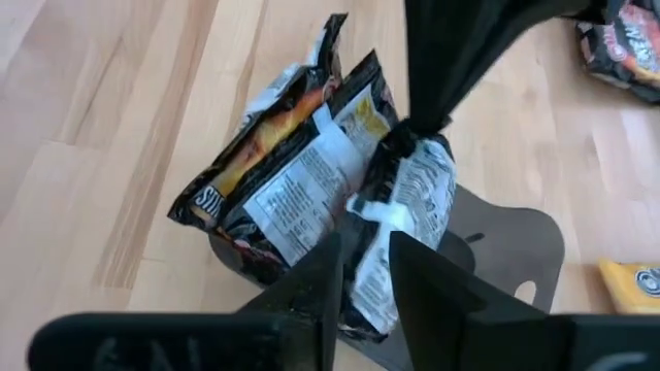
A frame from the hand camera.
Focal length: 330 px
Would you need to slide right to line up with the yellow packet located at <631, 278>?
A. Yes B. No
A
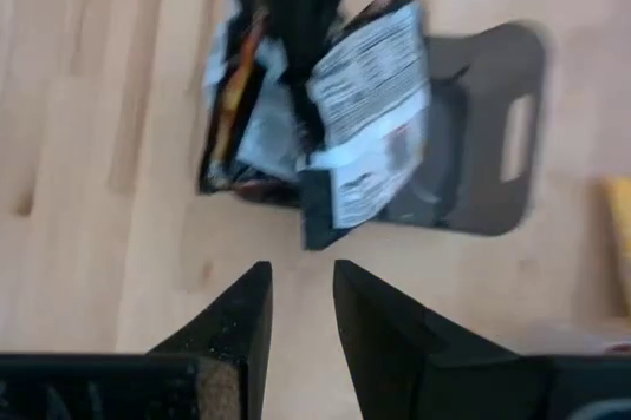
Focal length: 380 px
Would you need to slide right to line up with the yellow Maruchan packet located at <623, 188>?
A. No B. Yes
B
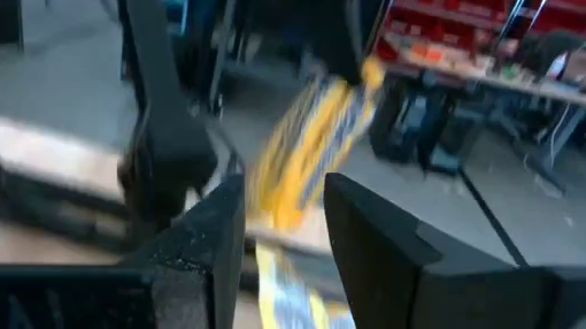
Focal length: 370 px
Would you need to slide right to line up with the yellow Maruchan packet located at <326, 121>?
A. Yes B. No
A
